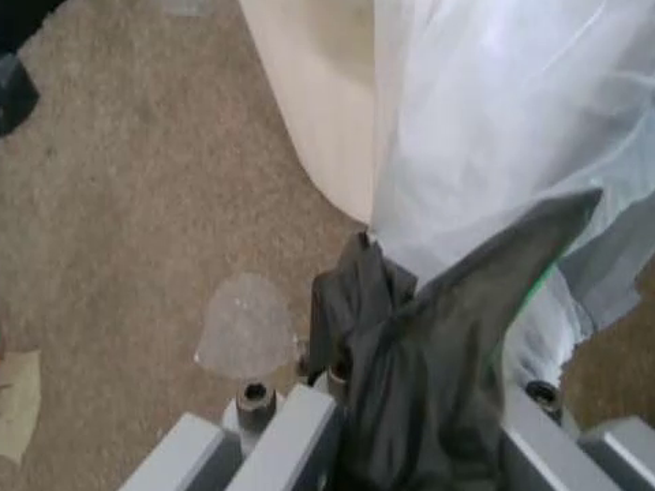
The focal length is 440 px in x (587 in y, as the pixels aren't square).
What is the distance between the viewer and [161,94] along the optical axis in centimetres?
40.8

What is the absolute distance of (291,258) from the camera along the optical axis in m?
0.375

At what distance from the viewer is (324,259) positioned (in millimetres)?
373

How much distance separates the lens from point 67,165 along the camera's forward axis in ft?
1.314

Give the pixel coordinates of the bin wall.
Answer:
[311, 79]

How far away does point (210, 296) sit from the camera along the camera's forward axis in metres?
0.373

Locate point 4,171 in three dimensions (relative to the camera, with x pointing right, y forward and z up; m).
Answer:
(-0.296, 0.403, 0.051)

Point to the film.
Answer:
(536,105)

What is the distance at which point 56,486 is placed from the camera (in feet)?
1.158

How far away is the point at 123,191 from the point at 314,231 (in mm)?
173

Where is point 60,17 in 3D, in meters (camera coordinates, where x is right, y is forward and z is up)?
(-0.257, 0.427, 0.164)

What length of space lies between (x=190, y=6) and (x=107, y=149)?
12.8 centimetres

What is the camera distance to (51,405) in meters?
0.364

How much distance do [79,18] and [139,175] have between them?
139 mm

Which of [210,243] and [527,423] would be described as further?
[210,243]

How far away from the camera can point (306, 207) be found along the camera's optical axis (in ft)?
1.253

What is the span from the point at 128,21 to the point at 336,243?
0.257 metres

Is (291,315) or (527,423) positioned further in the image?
(291,315)
